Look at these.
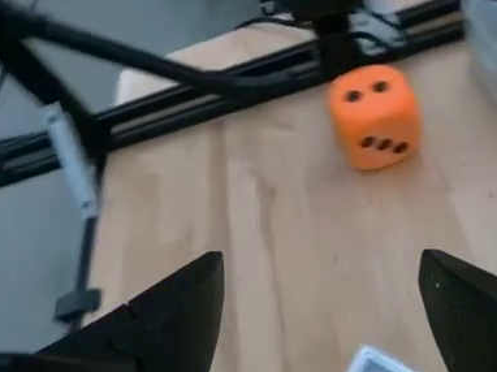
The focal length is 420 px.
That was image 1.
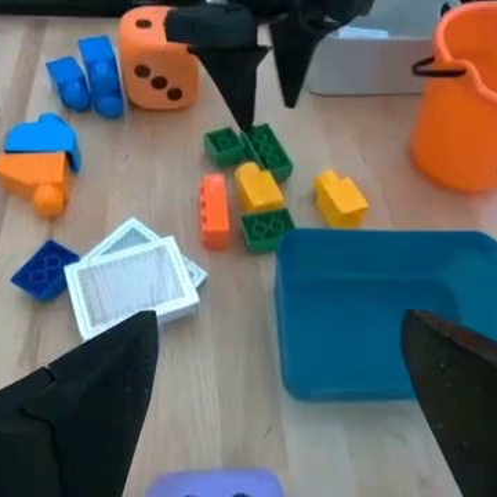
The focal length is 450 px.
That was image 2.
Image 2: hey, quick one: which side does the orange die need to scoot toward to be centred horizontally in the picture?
Right.
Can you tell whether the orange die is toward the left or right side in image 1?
Right.
